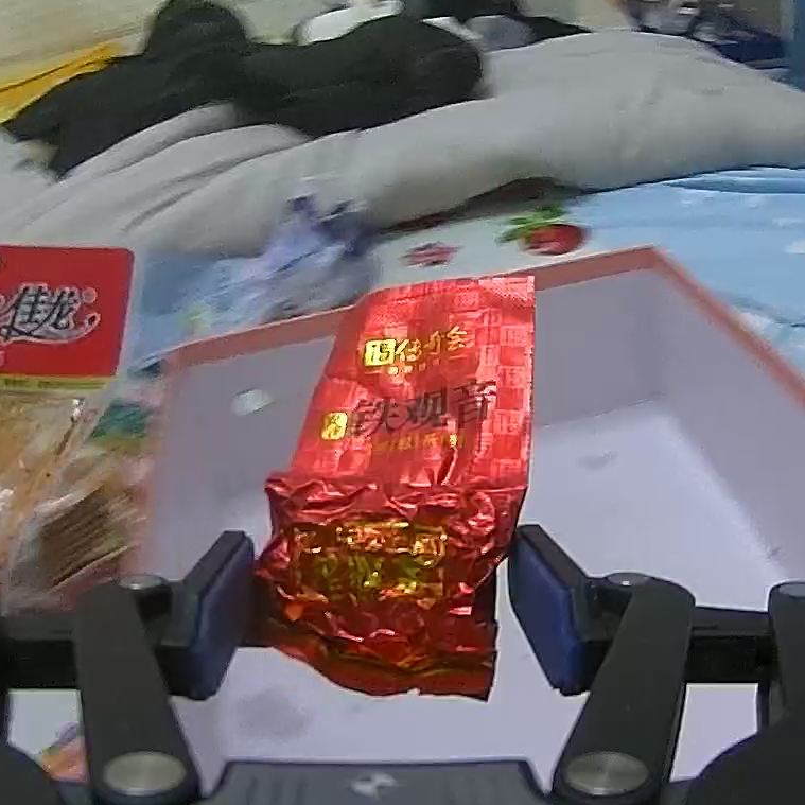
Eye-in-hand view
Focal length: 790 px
Input: Tell me if the small red foil packet would slide into a 2 centimeters opening without touching the sides. Return a boolean.
Output: False
